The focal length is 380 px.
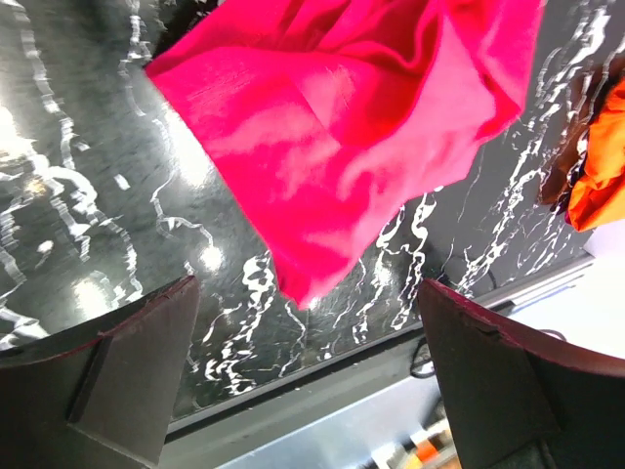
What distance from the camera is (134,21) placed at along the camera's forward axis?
173 mm

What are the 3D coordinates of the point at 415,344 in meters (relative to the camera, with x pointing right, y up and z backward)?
(0.149, -0.156, -0.559)

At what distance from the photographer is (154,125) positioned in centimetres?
20.6

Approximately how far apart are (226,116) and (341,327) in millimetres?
298

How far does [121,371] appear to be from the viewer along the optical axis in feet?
0.294

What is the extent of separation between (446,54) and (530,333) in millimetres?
142

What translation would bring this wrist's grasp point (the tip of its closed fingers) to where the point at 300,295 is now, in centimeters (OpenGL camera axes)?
(-0.6, -1.5, -7.8)

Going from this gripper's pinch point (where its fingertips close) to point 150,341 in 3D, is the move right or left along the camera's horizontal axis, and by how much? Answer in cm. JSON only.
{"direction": "left", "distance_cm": 4.4}

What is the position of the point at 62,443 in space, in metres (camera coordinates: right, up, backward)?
(-0.047, -0.038, -0.071)

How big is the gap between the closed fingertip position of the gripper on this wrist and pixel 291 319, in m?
0.240

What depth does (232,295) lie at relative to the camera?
1.045 ft

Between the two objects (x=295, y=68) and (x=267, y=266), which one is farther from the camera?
(x=267, y=266)

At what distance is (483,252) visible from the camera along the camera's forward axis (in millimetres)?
477

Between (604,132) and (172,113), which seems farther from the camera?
(604,132)

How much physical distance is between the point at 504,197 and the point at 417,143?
250 millimetres

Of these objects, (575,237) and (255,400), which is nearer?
(255,400)

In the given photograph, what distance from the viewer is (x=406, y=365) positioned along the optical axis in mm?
595

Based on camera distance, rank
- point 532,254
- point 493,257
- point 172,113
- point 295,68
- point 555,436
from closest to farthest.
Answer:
point 555,436 < point 295,68 < point 172,113 < point 493,257 < point 532,254

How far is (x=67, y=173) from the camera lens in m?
0.201

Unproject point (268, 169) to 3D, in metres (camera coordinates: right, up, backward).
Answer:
(-0.027, 0.040, -0.221)

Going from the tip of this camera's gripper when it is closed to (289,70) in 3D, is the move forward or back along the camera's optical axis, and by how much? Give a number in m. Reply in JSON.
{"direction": "forward", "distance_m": 0.024}

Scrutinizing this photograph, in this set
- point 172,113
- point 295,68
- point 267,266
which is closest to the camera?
point 295,68

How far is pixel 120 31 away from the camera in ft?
0.568

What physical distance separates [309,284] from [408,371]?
0.453m

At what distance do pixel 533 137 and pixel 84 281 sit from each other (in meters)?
0.407

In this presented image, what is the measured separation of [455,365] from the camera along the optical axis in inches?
4.38

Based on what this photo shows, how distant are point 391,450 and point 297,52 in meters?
0.952
